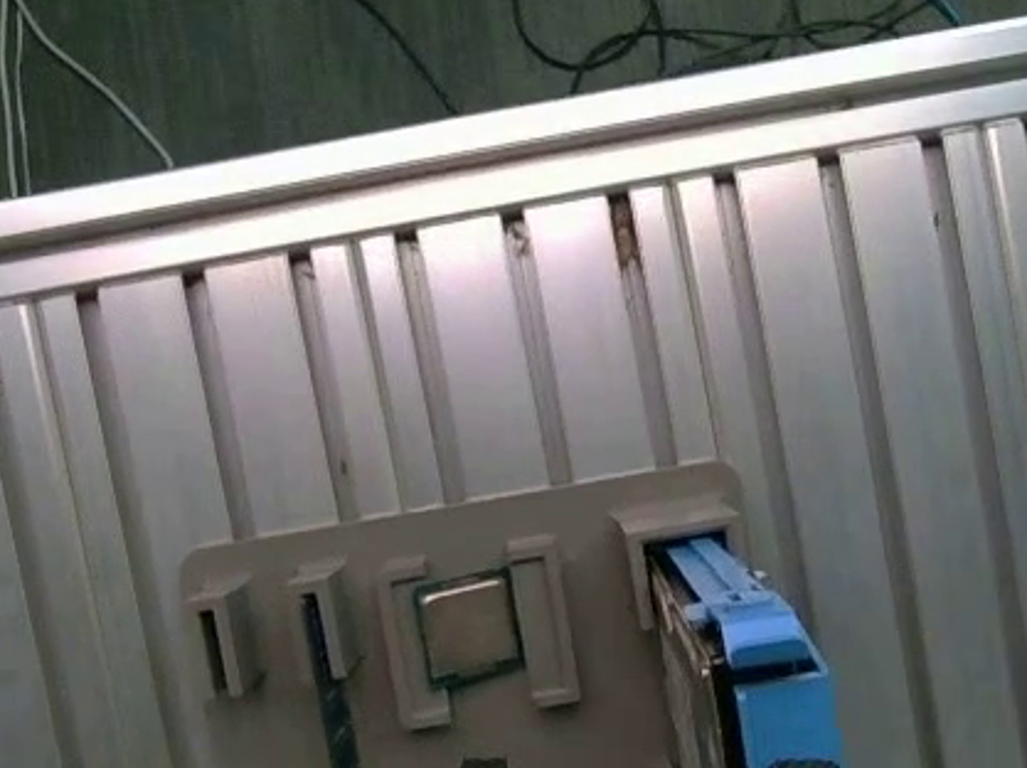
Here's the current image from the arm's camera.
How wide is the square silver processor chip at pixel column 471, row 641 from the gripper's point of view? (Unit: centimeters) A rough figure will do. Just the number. 3
